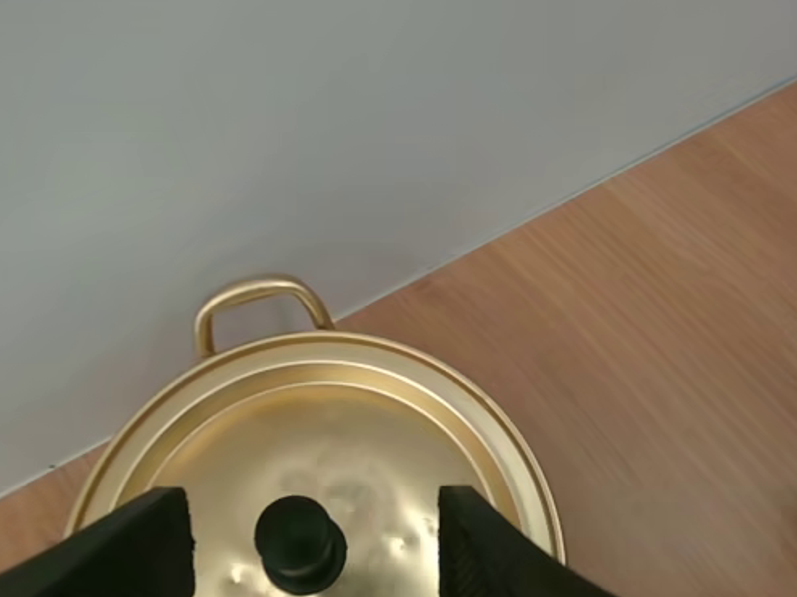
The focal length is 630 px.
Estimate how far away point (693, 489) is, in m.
0.287
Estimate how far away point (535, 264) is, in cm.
35.3
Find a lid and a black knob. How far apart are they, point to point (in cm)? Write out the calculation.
Lid: pixel (355, 438), depth ≈ 23.2 cm
Black knob: pixel (300, 544), depth ≈ 19.2 cm
Difference in the image plane ≈ 3.1 cm
Depth difference = 23.2 - 19.2 = 4.0 cm
Total distance = √(difference in the image plane² + depth difference²) = √(3.1² + 4.0²) = 5.1 cm
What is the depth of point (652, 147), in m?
0.383
